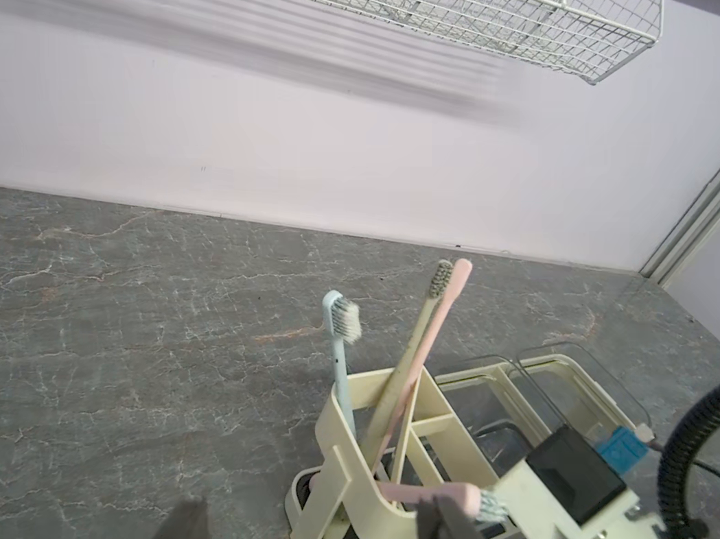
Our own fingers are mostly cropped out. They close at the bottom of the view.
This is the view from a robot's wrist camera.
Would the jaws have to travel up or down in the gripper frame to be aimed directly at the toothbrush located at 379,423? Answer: down
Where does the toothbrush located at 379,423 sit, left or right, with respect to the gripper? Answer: right
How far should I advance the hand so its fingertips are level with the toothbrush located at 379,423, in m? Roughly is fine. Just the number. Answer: 0.14
